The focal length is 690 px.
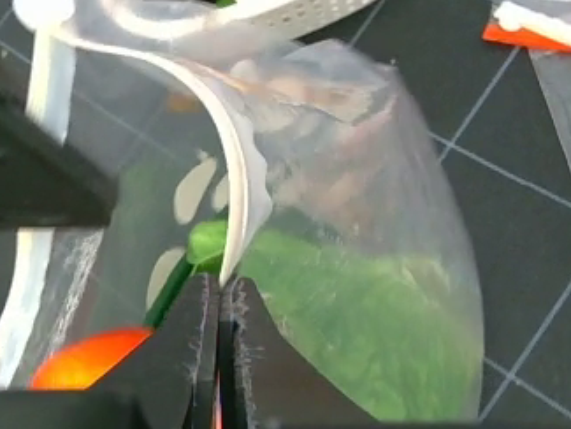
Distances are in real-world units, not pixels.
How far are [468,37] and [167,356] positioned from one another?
0.440 meters

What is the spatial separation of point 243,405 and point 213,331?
0.095ft

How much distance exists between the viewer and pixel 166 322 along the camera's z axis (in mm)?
111

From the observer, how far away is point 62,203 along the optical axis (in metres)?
0.198

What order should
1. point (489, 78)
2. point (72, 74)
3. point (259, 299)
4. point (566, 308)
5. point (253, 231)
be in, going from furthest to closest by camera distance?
1. point (489, 78)
2. point (566, 308)
3. point (72, 74)
4. point (253, 231)
5. point (259, 299)

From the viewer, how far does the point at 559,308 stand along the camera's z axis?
0.419 meters

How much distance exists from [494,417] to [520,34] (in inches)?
9.82

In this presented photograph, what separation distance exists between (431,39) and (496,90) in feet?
0.199

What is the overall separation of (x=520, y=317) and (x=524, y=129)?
12.2cm

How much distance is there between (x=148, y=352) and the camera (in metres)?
0.097

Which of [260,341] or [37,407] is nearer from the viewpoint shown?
[37,407]

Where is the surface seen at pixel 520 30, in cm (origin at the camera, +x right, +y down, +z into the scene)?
(15.7, -12.3, 47.2)

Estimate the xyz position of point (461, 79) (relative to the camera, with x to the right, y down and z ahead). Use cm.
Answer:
(11.9, -9.2, 47.9)

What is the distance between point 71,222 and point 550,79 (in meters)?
0.362

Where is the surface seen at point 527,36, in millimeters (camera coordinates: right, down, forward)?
(161, -119, 470)

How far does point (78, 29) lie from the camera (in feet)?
0.617

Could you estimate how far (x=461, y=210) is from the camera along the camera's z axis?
0.452 m

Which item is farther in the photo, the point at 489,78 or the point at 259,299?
the point at 489,78

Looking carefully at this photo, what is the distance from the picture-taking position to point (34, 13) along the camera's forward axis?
0.604 ft

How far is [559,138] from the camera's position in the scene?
44.8 centimetres

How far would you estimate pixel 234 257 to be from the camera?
0.148 metres

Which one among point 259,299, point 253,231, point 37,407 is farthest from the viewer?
point 253,231

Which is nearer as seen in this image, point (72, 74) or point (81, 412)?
point (81, 412)
